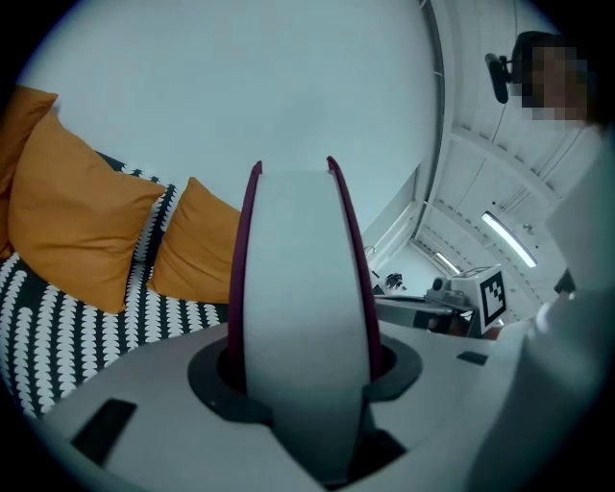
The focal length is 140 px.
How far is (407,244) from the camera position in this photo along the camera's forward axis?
4.847 m

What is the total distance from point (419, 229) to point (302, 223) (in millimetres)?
5266

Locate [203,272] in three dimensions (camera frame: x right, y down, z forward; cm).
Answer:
(-32.3, 8.7, 40.9)

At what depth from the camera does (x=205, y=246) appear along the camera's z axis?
395 millimetres

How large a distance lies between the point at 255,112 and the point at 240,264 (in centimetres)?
60.3

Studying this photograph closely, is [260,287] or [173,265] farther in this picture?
[173,265]

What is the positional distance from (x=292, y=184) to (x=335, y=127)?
770 mm

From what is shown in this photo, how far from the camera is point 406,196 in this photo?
2.244 meters

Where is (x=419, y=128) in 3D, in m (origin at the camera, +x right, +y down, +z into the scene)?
(1.097, -1.116, 0.938)

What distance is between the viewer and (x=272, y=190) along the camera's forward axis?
95 mm

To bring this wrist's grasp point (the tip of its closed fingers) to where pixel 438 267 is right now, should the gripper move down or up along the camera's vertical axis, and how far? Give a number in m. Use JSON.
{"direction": "down", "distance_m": 0.726}

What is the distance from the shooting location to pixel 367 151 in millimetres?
832

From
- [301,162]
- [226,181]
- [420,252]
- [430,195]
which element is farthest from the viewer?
[420,252]

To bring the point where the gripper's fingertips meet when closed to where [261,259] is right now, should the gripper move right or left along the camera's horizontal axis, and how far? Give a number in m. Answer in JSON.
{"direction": "left", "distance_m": 0.031}

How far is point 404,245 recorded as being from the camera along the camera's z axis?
15.248ft

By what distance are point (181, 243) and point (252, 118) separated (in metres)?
0.487

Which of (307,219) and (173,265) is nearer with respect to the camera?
(307,219)

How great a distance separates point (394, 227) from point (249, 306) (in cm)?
342.0

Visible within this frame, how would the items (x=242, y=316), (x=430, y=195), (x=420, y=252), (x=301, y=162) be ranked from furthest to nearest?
1. (x=420, y=252)
2. (x=430, y=195)
3. (x=301, y=162)
4. (x=242, y=316)

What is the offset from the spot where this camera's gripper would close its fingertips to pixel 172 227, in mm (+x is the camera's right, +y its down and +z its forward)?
(-381, -105, 219)

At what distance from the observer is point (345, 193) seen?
0.094m

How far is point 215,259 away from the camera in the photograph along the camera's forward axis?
1.418 feet

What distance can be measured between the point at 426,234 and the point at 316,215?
17.366ft

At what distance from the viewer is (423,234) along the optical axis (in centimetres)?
398.0

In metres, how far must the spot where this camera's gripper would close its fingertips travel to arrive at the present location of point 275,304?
0.054

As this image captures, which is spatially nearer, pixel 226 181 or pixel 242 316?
pixel 242 316

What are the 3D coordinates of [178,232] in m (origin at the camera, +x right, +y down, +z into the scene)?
(-0.355, -0.037, 0.335)
